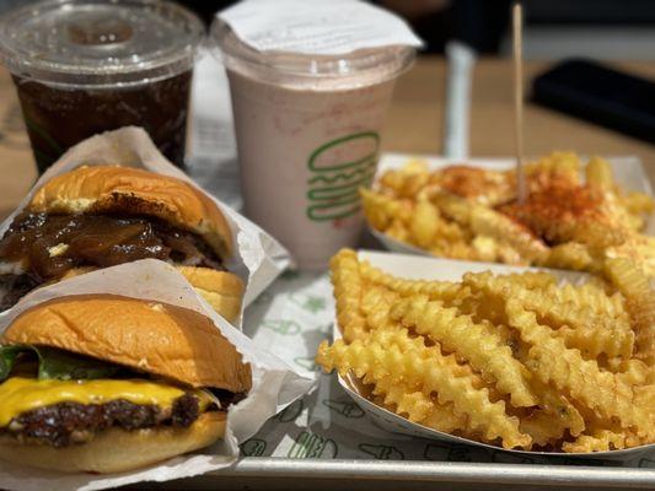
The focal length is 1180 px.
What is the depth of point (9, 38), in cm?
60.4
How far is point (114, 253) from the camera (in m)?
0.525
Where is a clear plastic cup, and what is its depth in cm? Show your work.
Position in the image: (307, 139)
Endpoints: (305, 55), (312, 269)
Span in the image = √((312 - 305)² + (269 - 55)²) = 214 px
Actual span ≈ 11.3 cm
Depth = focal length · actual span / span in the image = 1180 · 11.3 / 214 = 62.3 cm
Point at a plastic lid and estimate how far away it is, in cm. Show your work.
Position in the image: (312, 63)
Endpoints: (221, 55), (408, 68)
Span in the image = √((408 - 221)² + (68 - 55)²) = 187 px
Actual span ≈ 9.6 cm
Depth = focal length · actual span / span in the image = 1180 · 9.6 / 187 = 60.6 cm
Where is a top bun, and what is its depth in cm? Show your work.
Position in the image: (134, 200)
Endpoints: (46, 183), (225, 220)
Span in the image = √((225 - 46)² + (220 - 183)²) = 183 px
Actual span ≈ 8.5 cm
Depth = focal length · actual span / span in the image = 1180 · 8.5 / 183 = 54.8 cm
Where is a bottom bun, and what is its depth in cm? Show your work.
Position in the image: (204, 286)
Endpoints: (68, 270), (242, 295)
Span in the image = √((242 - 68)² + (295 - 270)²) = 176 px
Actual span ≈ 8.2 cm
Depth = focal length · actual span / span in the image = 1180 · 8.2 / 176 = 55.0 cm
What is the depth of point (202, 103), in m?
0.740
